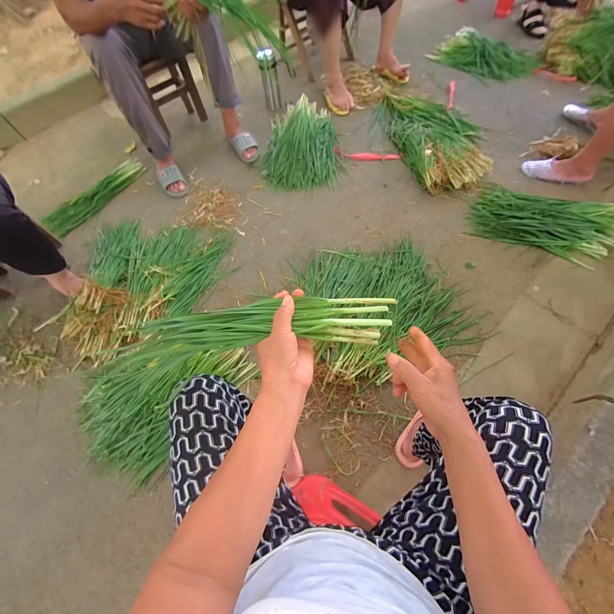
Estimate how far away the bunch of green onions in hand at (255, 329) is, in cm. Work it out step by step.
Edge pixels: (115, 358), (392, 323)
Actual span ~ 36.9 cm
Span in the image = sqrt((392 - 115)**2 + (358 - 323)**2) = 279 px
Focal length ~ 290 px
Distance from the camera = focal length * actual span / span in the image = 290 * 36.9 / 279 = 38.4 cm
